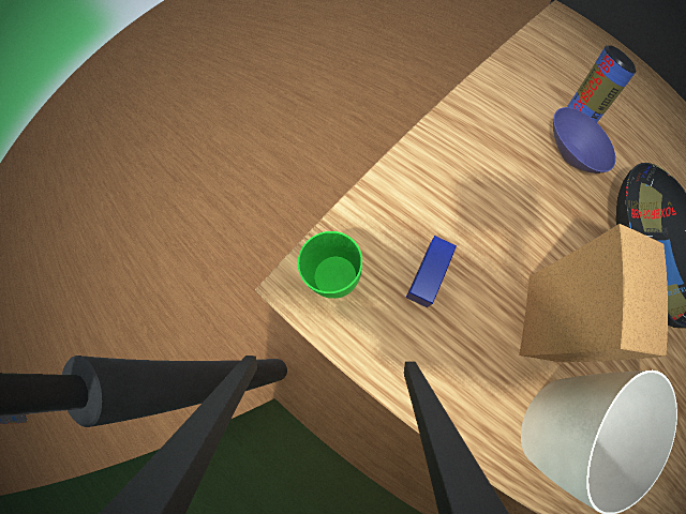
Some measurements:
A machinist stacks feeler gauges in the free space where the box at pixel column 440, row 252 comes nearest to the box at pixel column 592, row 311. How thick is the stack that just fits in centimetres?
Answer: Approximately 9.1 cm
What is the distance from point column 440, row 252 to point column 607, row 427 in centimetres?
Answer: Approximately 26.5 cm
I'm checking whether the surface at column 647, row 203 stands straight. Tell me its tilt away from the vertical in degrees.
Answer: Approximately 59 degrees
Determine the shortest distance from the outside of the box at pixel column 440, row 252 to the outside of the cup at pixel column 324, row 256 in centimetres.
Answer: Approximately 4.4 cm
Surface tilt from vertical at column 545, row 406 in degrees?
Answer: Approximately 6 degrees
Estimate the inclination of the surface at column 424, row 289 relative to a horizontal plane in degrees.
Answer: Approximately 0 degrees
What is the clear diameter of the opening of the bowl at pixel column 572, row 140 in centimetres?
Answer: Approximately 10.0 cm
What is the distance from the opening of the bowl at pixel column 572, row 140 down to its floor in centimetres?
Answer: Approximately 3.9 cm
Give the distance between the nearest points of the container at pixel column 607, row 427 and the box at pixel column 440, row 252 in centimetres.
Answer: Approximately 14.4 cm
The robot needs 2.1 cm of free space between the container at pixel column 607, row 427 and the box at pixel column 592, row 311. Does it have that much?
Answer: No
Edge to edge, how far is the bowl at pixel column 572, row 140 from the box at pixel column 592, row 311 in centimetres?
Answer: Approximately 13.7 cm
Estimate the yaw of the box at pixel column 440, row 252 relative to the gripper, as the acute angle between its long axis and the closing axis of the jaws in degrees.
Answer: Approximately 64 degrees
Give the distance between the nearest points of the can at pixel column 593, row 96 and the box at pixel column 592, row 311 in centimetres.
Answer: Approximately 26.2 cm
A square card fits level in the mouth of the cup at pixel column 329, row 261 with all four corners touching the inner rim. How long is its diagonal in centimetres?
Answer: Approximately 4.9 cm
